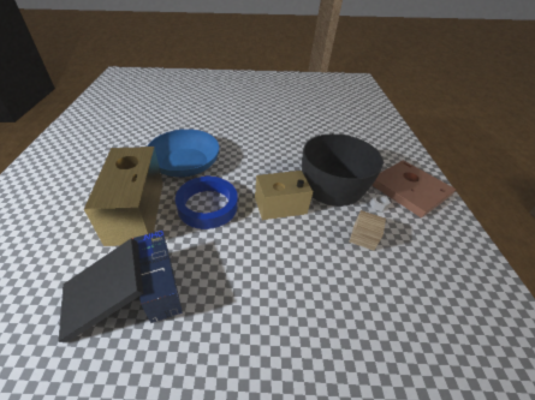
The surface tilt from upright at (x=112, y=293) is 61 deg.
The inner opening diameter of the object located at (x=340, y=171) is 12.5 centimetres.
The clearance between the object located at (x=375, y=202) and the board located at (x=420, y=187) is 1.9 centimetres.
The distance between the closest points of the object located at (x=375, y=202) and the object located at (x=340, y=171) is 1.2 centimetres.
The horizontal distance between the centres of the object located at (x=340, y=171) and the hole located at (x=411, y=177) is 14.3 centimetres.
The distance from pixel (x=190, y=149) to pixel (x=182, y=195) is 16.1 centimetres.
